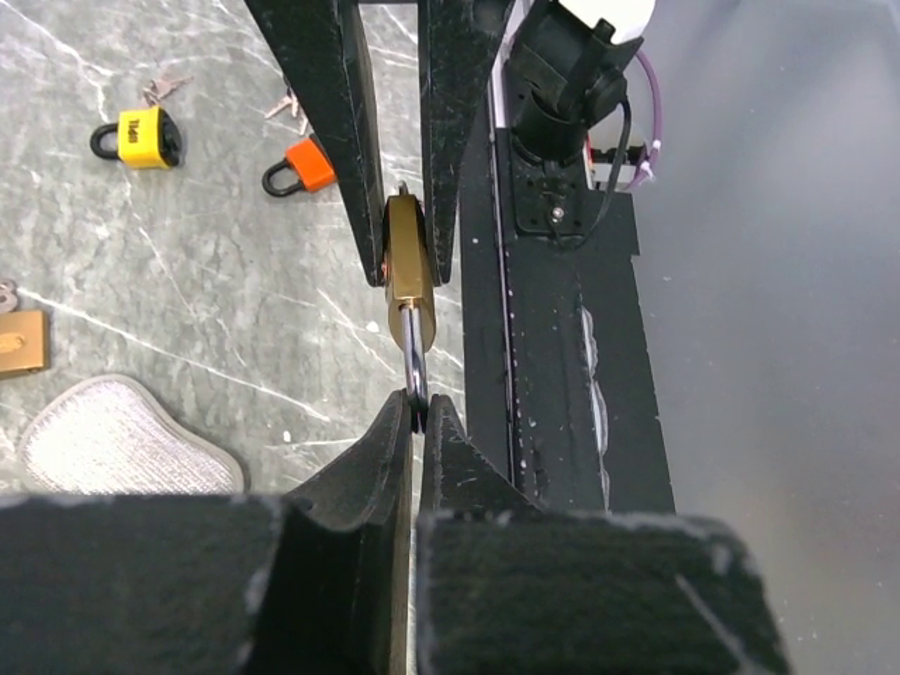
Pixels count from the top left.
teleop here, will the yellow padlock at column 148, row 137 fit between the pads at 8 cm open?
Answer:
Yes.
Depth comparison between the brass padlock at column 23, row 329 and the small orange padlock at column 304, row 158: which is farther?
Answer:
The small orange padlock.
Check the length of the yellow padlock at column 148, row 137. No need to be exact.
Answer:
7 cm.
